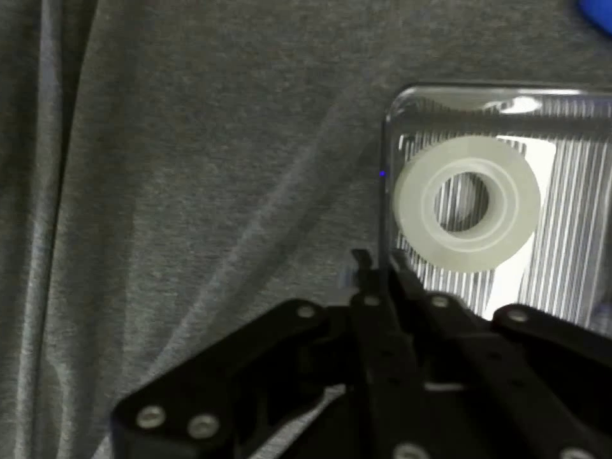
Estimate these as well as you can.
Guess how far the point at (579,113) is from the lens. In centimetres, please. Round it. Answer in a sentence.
The point at (579,113) sits about 20cm away.

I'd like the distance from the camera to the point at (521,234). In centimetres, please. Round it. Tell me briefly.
Estimated at 20cm.

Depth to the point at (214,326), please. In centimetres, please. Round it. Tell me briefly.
23cm from the camera.

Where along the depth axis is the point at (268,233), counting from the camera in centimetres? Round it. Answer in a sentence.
The camera is 22cm from the point at (268,233).

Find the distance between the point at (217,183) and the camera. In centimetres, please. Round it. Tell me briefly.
Around 22cm.

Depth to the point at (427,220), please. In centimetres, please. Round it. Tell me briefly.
20cm from the camera.

